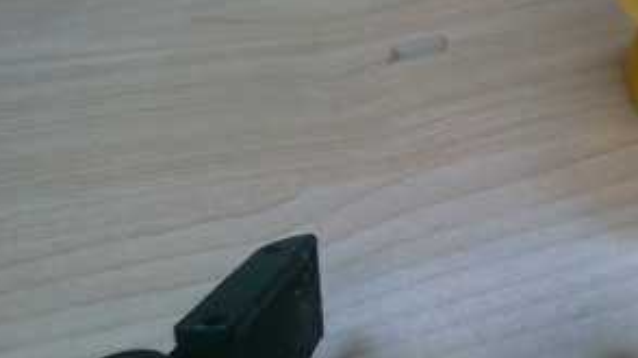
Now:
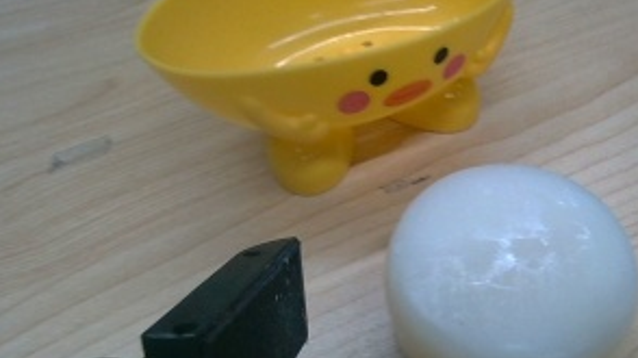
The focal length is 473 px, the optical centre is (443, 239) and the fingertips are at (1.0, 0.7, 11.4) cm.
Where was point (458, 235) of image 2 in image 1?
out of view
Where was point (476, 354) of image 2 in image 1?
out of view
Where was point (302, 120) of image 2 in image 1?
out of view
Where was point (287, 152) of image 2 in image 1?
out of view
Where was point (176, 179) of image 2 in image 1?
[523, 91]
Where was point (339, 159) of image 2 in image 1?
out of view
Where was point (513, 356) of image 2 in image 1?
out of view
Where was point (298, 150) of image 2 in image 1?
out of view
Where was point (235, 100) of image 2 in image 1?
out of view
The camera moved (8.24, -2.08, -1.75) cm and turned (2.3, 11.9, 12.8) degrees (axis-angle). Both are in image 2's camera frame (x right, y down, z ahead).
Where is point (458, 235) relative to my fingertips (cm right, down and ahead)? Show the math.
In image 1: out of view, so can't triangulate
Depth ≈ 11.5 cm
Right of the camera = (x - centre x) × depth / focal length = (458 - 443) × 11.5 / 473 = 0.4 cm
Down from the camera = (y - centre y) × depth / focal length = (235 - 239) × 11.5 / 473 = -0.1 cm
Offset = (right, down, depth) - fingertips = (0.4, -0.1, 11.5) - (1.0, 0.7, 11.4) = (-0.6, -0.8, 0.1) cm
Between the fingers? yes
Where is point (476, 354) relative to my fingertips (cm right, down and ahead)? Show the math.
In image 1: out of view, so can't triangulate
Depth ≈ 10.5 cm
Right of the camera = (x - centre x) × depth / focal length = (476 - 443) × 10.5 / 473 = 0.7 cm
Down from the camera = (y - centre y) × depth / focal length = (354 - 239) × 10.5 / 473 = 2.6 cm
Offset = (right, down, depth) - fingertips = (0.7, 2.6, 10.5) - (1.0, 0.7, 11.4) = (-0.3, 1.9, -0.9) cm
Between the fingers? maybe
